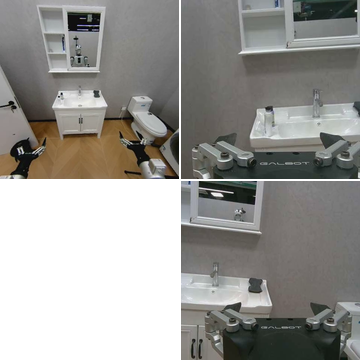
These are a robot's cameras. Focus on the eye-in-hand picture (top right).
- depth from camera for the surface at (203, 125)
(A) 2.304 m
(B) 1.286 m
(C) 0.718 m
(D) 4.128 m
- B
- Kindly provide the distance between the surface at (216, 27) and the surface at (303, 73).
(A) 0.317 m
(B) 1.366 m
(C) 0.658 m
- C
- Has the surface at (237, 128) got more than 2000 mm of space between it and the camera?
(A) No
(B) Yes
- A
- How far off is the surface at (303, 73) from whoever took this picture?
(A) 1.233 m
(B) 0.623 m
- A
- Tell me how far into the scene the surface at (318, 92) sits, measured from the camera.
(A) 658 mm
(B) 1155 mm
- B
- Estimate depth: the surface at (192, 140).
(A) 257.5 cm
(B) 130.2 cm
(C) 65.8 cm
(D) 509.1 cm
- B
